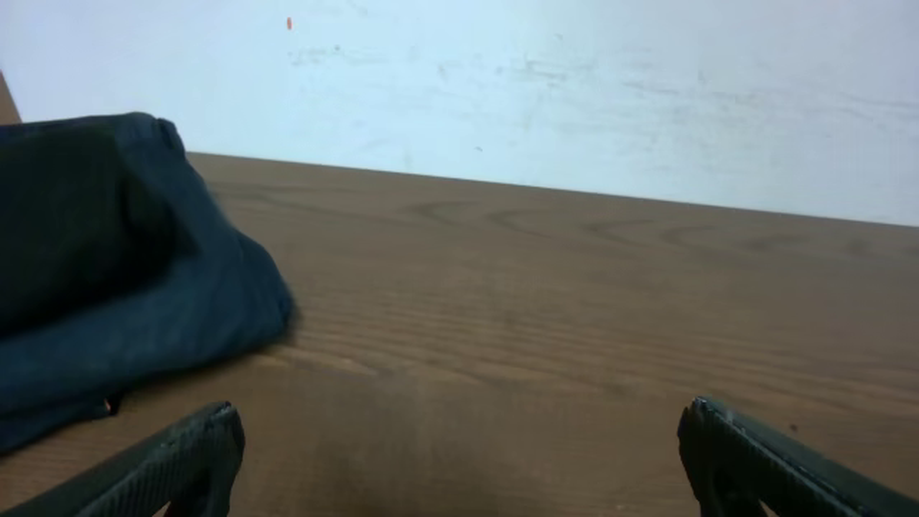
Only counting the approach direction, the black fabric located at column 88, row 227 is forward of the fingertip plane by 137 mm.
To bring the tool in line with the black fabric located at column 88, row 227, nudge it left.
